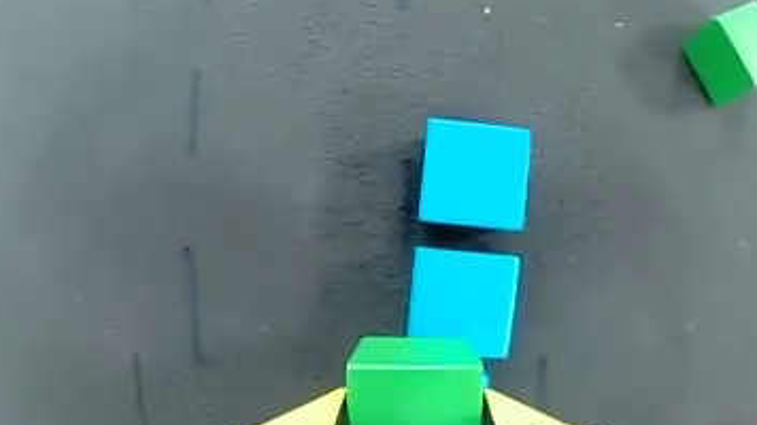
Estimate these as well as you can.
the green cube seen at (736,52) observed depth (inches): 4.8
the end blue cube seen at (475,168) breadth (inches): 1.2
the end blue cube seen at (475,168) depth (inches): 4.9
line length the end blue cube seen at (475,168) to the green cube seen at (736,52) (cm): 11.1
